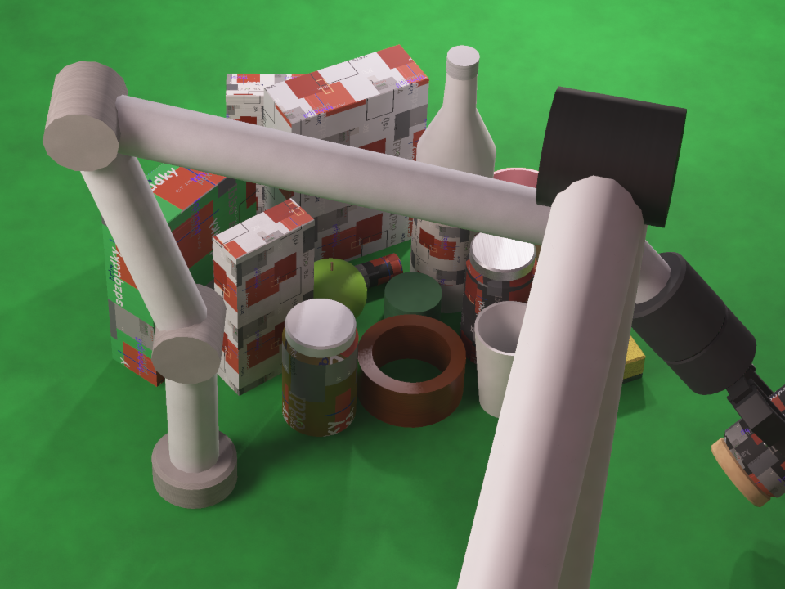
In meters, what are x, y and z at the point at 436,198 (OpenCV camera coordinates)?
(0.036, -0.078, 1.817)

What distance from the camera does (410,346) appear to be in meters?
2.182

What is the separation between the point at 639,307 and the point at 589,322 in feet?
1.773

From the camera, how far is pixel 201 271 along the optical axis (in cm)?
211.9

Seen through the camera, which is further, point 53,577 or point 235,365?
point 235,365

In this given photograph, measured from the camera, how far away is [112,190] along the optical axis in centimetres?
178.9

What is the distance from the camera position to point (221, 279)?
2.066m

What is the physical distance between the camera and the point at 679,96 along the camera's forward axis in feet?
8.175

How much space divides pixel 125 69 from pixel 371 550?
0.727 m

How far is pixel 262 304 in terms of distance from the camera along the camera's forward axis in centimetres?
208.7

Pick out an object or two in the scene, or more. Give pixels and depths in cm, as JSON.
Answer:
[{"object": "jar", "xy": [320, 367], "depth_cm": 204.3}, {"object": "box", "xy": [262, 290], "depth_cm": 207.2}]

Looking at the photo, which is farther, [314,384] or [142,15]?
[142,15]

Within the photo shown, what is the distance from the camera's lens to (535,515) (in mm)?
1329

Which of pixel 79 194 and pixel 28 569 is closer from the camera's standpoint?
pixel 28 569

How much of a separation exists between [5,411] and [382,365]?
0.367 metres

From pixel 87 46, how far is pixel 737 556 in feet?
3.178

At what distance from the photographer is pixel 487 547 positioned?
52.35 inches

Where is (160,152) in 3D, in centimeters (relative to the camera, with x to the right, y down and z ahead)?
(-18.4, -11.2, 176.4)
